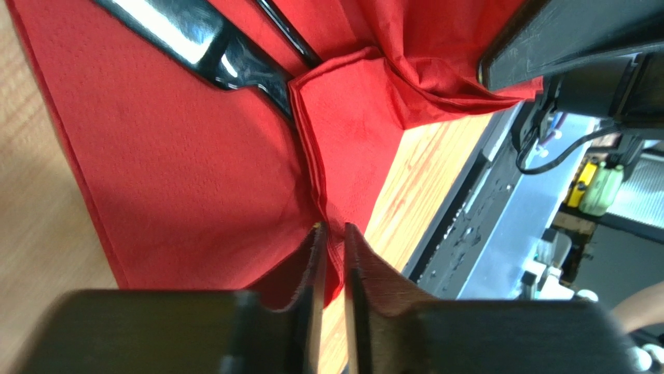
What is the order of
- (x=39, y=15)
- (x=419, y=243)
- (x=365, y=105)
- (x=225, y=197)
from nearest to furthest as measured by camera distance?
(x=39, y=15) < (x=225, y=197) < (x=365, y=105) < (x=419, y=243)

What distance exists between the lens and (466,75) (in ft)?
0.393

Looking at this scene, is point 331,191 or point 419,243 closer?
point 331,191

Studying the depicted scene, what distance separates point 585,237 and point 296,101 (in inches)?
184.67

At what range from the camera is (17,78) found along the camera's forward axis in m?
0.074

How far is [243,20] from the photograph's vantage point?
0.343 feet

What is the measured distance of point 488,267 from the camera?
0.453 metres

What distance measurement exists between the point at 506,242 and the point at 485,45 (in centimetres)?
44.9

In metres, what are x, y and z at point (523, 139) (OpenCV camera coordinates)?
(0.197, -0.053, 0.354)

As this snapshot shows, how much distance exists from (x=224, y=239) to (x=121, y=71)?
64mm

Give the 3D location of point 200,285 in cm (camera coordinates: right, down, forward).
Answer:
(-5.0, 3.5, 12.4)

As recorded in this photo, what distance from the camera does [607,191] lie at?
137.47 inches

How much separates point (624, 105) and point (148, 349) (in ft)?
1.409

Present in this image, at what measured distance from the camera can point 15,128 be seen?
0.077 metres

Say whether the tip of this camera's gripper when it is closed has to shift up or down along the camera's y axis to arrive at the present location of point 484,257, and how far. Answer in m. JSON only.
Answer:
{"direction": "down", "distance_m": 0.064}

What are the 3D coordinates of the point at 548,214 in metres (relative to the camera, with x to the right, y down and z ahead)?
(0.456, 0.052, 0.719)

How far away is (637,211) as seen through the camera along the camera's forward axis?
3.592m

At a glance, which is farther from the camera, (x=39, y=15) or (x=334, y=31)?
(x=334, y=31)

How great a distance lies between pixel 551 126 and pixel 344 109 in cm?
40.4

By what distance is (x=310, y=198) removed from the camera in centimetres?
15.2

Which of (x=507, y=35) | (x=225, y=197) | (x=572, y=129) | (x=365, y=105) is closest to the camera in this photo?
(x=507, y=35)

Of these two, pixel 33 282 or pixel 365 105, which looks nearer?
pixel 33 282

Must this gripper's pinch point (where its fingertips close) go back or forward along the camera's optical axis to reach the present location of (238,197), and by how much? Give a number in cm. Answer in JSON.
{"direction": "back", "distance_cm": 2.6}

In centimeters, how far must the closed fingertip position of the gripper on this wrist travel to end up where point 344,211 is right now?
1.6

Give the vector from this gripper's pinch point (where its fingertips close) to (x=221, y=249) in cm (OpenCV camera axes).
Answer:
(-4.2, 0.3, -2.4)

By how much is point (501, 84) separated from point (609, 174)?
4379 millimetres

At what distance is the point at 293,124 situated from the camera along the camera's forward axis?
0.427ft
